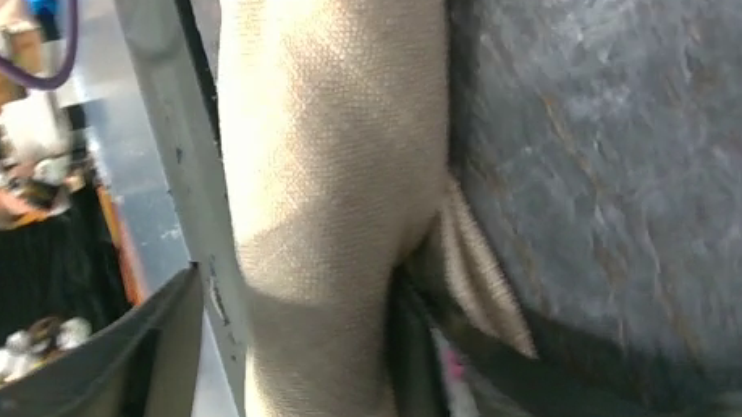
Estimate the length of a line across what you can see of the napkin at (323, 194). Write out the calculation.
Actual size ≈ 4.2 cm
Edge pixels: (234, 203), (443, 184)
Apparent size = √((443 - 234)² + (203 - 184)²) = 210 px
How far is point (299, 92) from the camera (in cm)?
11.1
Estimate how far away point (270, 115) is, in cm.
11.7
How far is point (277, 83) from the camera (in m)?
0.114
